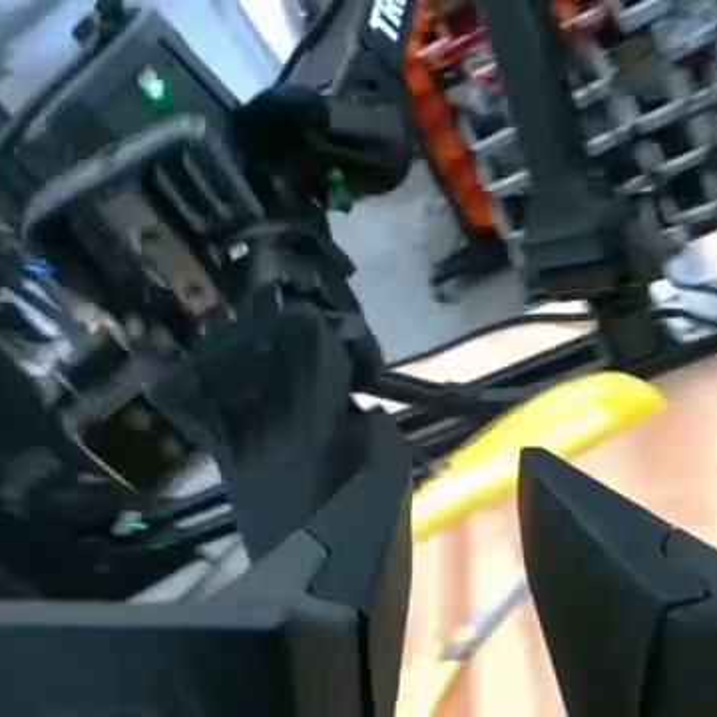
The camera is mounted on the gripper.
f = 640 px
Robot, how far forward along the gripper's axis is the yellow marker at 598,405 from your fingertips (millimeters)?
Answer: 45mm
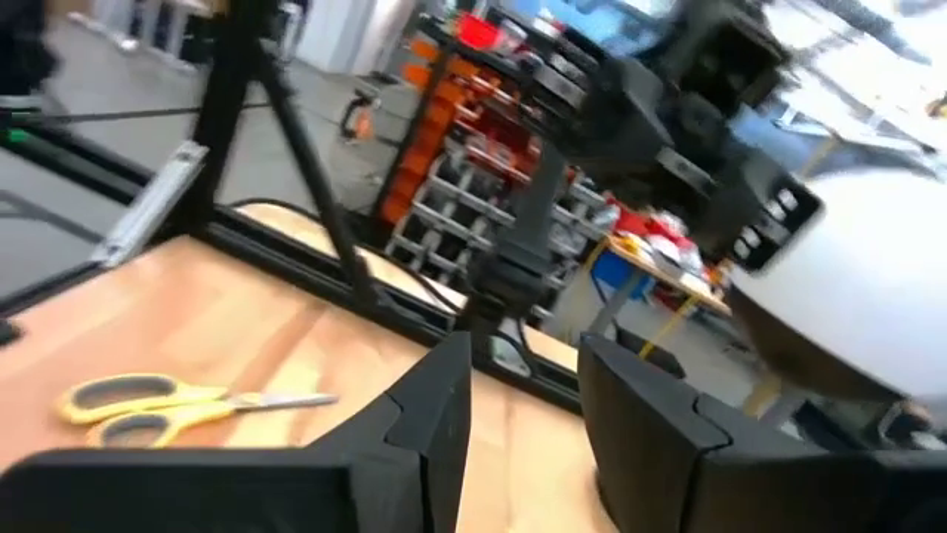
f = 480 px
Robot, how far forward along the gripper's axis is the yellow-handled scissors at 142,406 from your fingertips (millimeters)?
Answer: 177mm
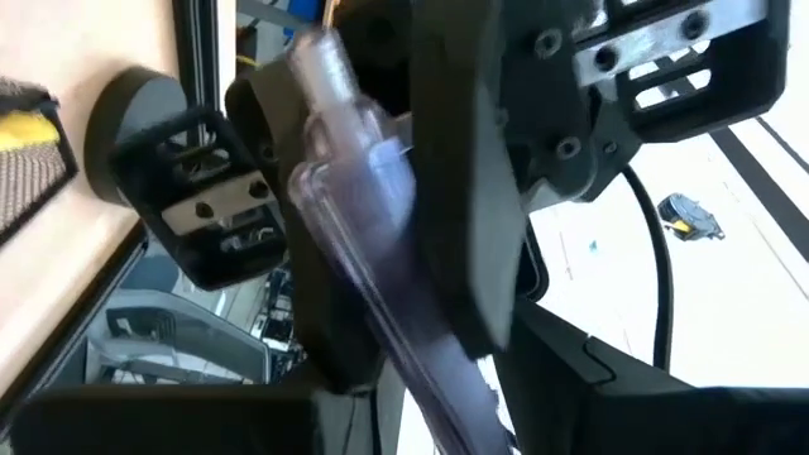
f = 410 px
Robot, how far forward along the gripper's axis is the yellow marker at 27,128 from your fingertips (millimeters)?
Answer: 84mm
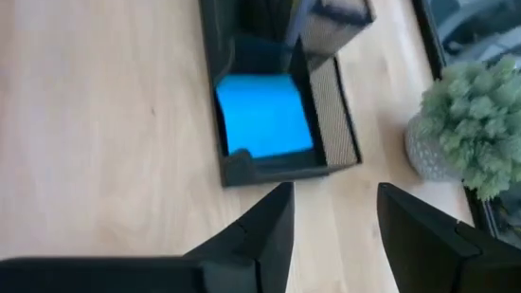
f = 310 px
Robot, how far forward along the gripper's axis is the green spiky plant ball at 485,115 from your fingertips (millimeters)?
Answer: 179mm
